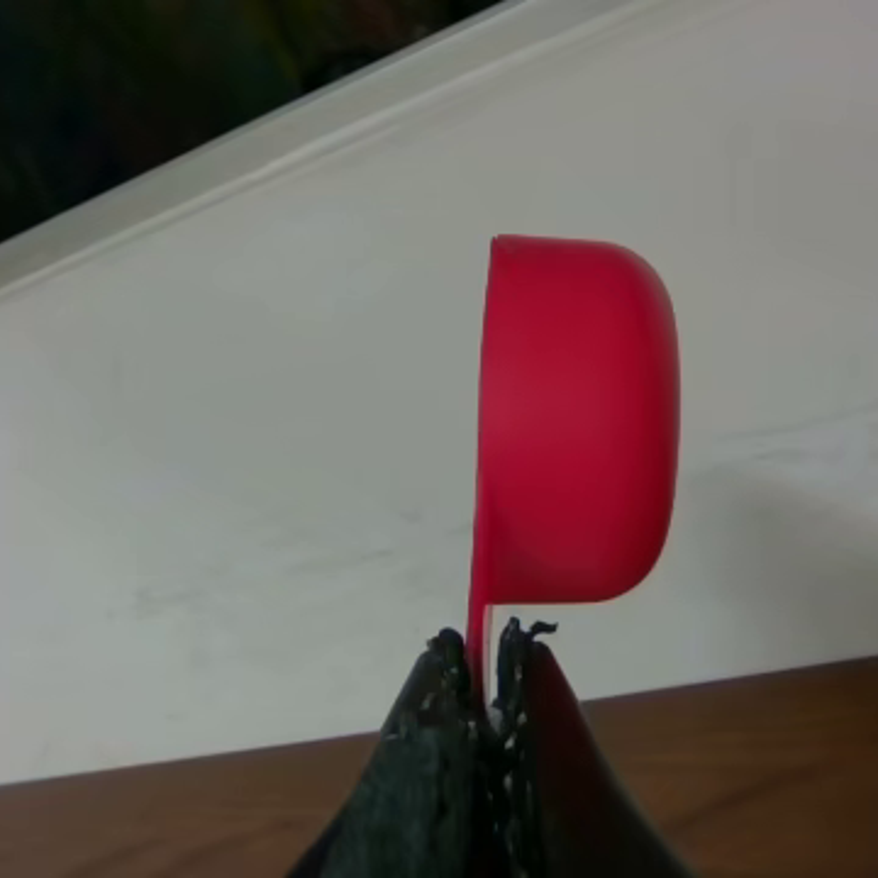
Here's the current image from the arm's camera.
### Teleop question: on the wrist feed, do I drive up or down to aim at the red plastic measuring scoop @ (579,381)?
up

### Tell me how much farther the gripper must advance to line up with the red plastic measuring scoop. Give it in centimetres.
1.6

